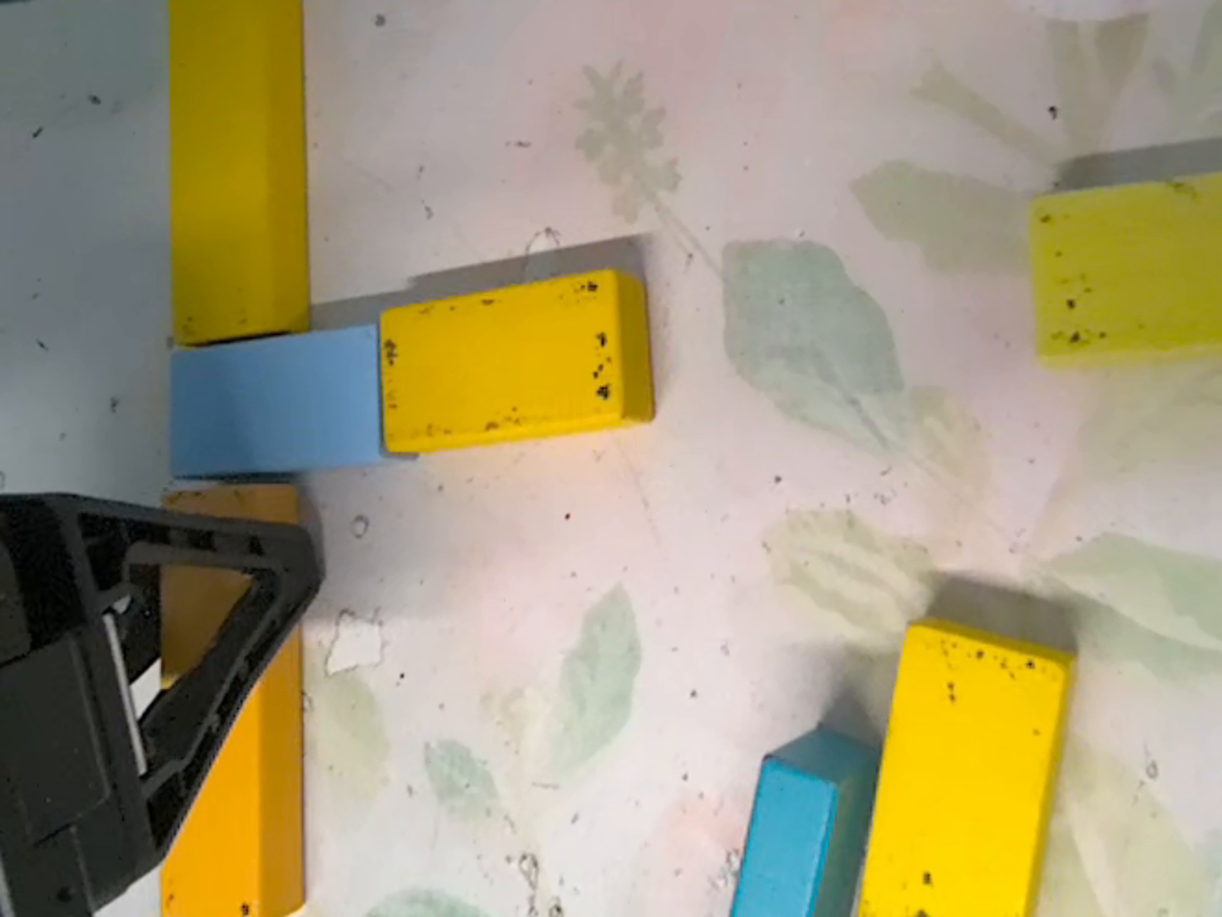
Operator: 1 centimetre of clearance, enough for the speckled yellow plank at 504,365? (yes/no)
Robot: No.
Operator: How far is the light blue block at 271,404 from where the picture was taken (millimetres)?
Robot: 284
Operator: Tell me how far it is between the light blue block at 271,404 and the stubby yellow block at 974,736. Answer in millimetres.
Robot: 169
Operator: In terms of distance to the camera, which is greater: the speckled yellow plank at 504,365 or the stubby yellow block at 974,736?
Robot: speckled yellow plank
